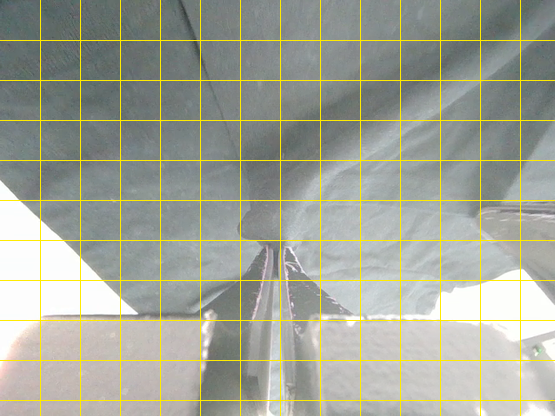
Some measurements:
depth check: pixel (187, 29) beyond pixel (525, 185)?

No

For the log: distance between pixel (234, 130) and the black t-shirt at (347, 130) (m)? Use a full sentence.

The vector from pixel (234, 130) to the black t-shirt at (347, 130) has a length of 0.056 metres.

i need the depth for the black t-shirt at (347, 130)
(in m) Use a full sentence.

The camera sees the black t-shirt at (347, 130) at a depth of 0.167 metres.

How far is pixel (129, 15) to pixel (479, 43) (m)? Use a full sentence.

In the real scene, pixel (129, 15) and pixel (479, 43) are separated by 0.152 metres, point to point.

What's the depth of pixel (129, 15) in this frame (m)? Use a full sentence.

The distance from the camera to pixel (129, 15) comes out to 0.116 metres.

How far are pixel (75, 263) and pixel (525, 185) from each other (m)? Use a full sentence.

The 3D distance between pixel (75, 263) and pixel (525, 185) comes to 0.292 metres.

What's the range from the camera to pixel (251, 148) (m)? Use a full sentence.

Along the camera's viewing axis, pixel (251, 148) is 0.159 metres out.

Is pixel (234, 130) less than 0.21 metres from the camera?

Yes

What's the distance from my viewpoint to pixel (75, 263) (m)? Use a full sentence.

In this image, the depth of pixel (75, 263) is roughly 0.168 metres.

